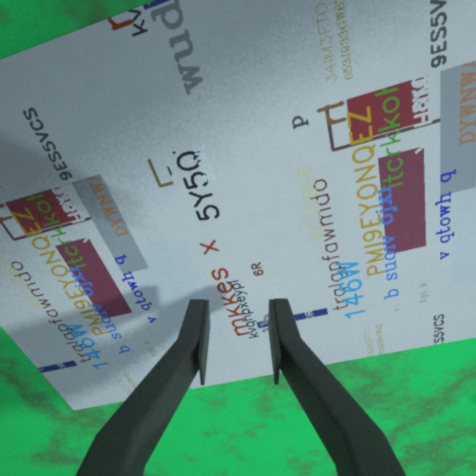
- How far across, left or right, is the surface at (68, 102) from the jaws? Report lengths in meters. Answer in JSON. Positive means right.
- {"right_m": -0.072}
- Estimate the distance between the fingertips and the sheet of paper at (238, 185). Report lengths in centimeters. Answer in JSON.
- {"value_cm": 5.9}
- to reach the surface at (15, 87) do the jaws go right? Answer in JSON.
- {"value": false}
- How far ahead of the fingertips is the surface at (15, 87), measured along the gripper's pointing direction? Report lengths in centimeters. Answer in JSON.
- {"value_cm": 3.2}
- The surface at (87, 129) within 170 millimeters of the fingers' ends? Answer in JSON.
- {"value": true}
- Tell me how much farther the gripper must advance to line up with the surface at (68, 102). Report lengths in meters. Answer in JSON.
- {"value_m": 0.032}
